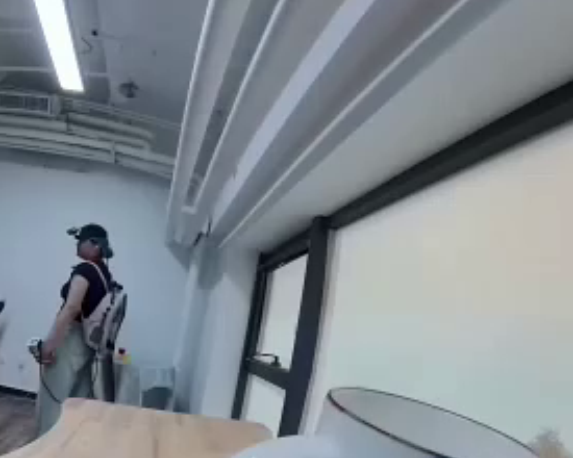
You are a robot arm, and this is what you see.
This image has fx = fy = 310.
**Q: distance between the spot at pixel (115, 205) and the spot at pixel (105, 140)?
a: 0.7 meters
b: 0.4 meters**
a: 0.7 meters

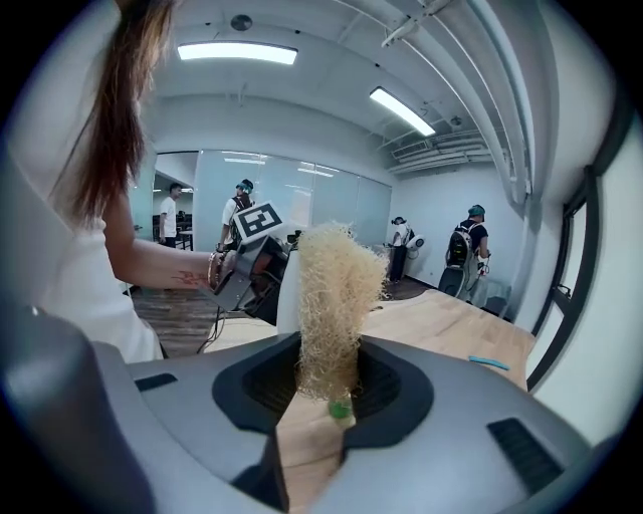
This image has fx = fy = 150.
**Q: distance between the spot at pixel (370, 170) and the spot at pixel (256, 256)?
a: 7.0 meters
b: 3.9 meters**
b: 3.9 meters

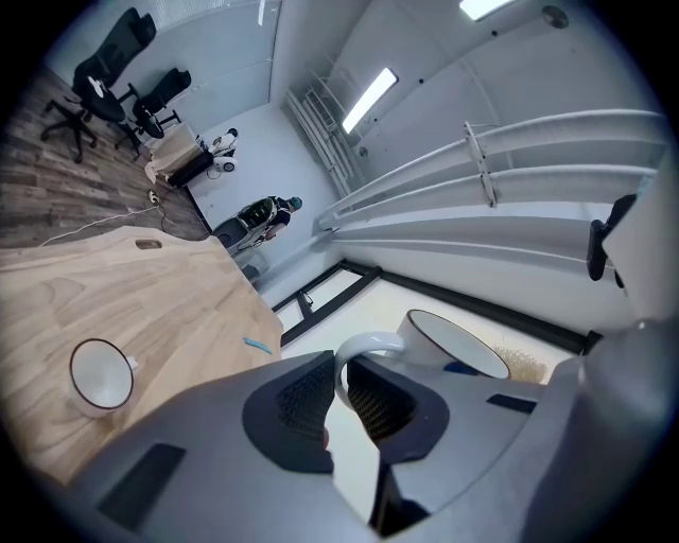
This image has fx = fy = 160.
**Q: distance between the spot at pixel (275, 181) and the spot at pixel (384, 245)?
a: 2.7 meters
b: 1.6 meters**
a: 2.7 meters

